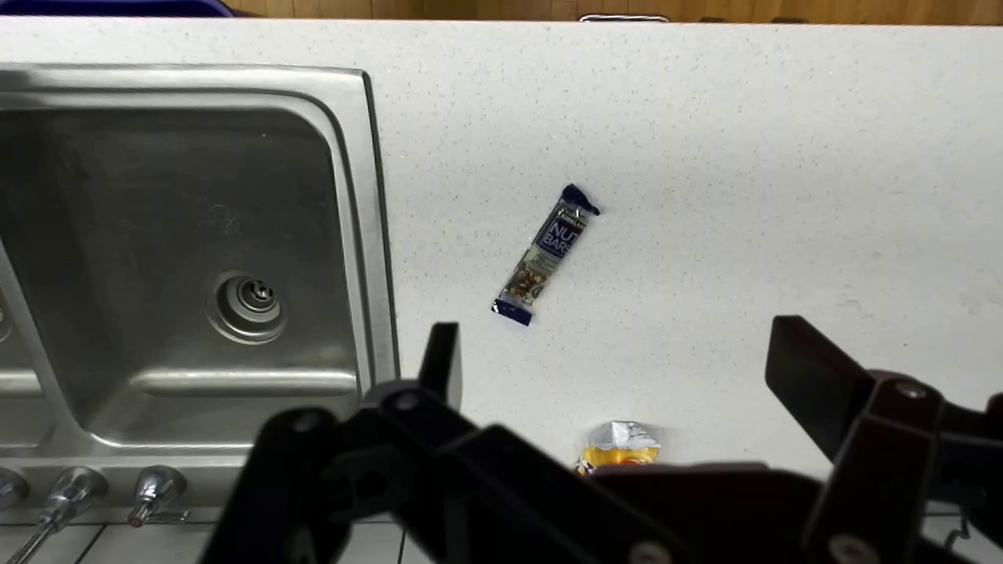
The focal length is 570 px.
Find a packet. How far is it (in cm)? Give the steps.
Position in the image: (546, 255)
Edges: (507, 317), (585, 194)
Size in pixels = √((585 − 507)² + (317 − 194)²) = 146 px
Actual size ≈ 16.4 cm
Depth = focal length × actual size / size in pixels = 570 × 16.4 / 146 = 64.0 cm
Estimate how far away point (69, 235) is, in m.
0.699
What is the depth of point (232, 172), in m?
0.705
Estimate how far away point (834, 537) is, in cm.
7.0
